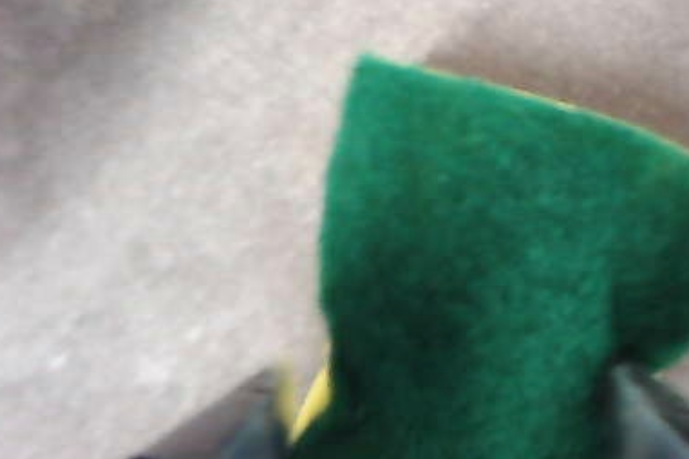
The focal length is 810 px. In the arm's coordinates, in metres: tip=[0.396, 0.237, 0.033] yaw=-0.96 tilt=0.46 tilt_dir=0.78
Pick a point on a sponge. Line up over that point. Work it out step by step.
Sponge: pixel (492, 393)
Spot straight below the gripper: (451, 382)
Offset right in the picture ≈ 0.007 m
Offset up in the picture ≈ 0.000 m
Picture right, in the arm's axes = (cos(yaw), sin(yaw)) = (cos(-0.96), sin(-0.96)) = (0.574, -0.819)
Picture up, in the arm's axes = (-sin(yaw), cos(yaw)) = (0.819, 0.574)
Move = offset right × picture right + offset up × picture up = 0.007 × (0.574, -0.819) + 0.000 × (0.819, 0.574) = (0.004, -0.006) m
Goal = tip + move = (0.396, 0.237) + (0.004, -0.006) = (0.400, 0.231) m
Length of the move = √(0.004² + (-0.006)²) = 0.007 m
Lined up before moving (within 0.02 m)? 0.007 < 0.02, so yes
